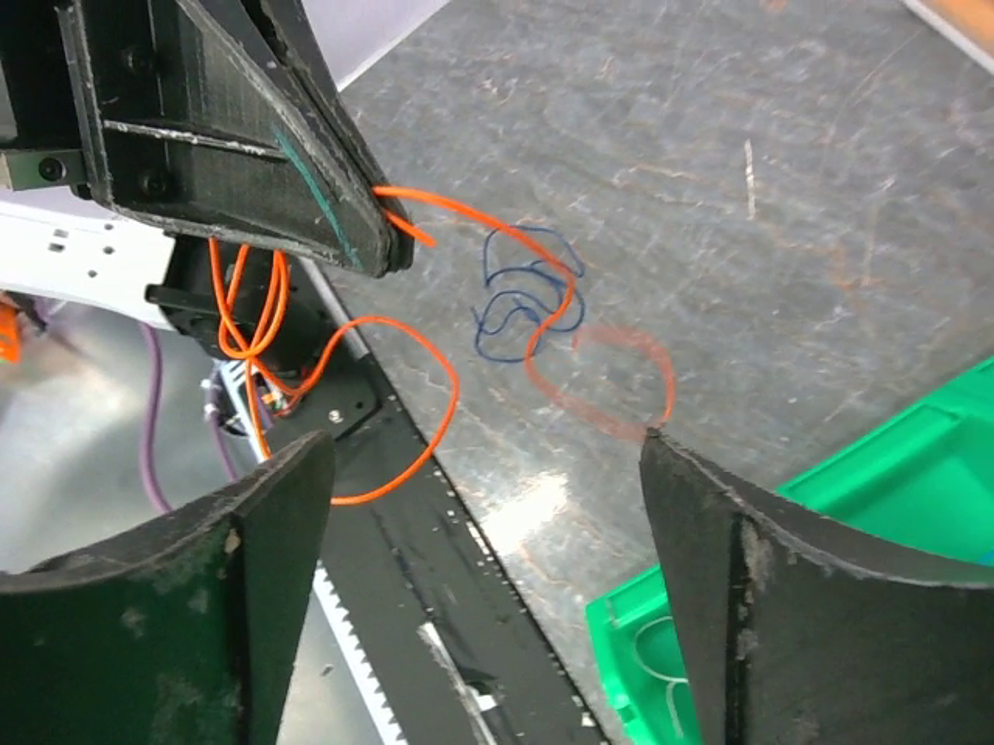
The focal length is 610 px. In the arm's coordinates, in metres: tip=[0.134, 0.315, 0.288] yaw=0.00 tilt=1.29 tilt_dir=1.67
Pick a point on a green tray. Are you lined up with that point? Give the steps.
Green tray: pixel (912, 485)
Spot straight below the gripper: (625, 554)
Error right in the picture ≈ 0.169 m
Error up in the picture ≈ 0.030 m
Picture right, in the arm's axes = (cos(yaw), sin(yaw)) = (cos(0.00), sin(0.00)) = (1.000, 0.000)
Picture up, in the arm's axes = (-sin(yaw), cos(yaw)) = (0.000, 1.000)
Move = error right · picture right + error up · picture up = 0.169 · (1.000, 0.000) + 0.030 · (0.000, 1.000) = (0.169, 0.030) m
New position = tip + move = (0.134, 0.315) + (0.169, 0.030) = (0.303, 0.345) m
Length of the move = √(0.169² + 0.030²) = 0.172 m
Lined up (within 0.02 m)? 0.172 ≥ 0.02, so no
